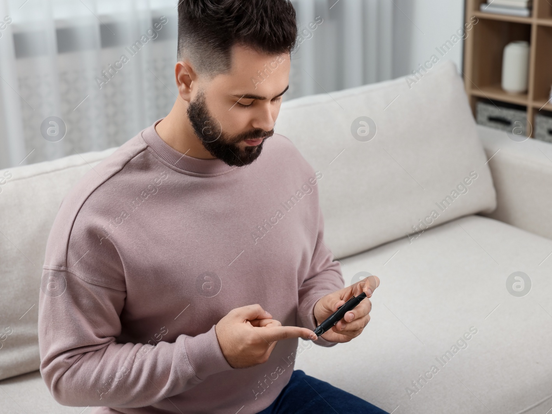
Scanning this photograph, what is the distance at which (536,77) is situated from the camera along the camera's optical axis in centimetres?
272

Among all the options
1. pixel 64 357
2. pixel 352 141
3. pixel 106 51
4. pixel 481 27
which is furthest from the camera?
pixel 481 27

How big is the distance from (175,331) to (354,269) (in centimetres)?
82

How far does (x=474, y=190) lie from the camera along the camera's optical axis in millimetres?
2003

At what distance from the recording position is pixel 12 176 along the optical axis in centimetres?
142

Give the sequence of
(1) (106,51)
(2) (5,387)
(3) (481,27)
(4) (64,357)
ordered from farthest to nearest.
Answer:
1. (3) (481,27)
2. (1) (106,51)
3. (2) (5,387)
4. (4) (64,357)

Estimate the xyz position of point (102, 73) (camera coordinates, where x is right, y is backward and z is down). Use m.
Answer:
(-0.67, -2.42, -0.52)

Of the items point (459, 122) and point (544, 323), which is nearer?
point (544, 323)

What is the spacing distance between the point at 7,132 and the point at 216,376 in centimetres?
158

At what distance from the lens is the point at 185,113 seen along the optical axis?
40.5 inches

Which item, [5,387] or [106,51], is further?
[106,51]

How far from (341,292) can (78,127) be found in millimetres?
1656

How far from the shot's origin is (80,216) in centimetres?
97

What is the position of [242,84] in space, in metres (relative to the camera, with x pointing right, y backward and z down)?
(-0.05, -0.95, -0.19)

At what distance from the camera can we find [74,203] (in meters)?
0.99

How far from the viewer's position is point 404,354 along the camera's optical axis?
57.5 inches

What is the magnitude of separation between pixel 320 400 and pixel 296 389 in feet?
0.18

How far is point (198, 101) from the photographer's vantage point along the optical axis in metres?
0.99

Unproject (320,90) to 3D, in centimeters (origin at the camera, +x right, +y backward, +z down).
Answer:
(22, -303, -57)

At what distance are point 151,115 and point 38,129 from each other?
463mm

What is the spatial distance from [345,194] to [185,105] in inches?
33.2

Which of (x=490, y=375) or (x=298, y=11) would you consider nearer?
(x=490, y=375)

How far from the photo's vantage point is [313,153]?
1.73 metres
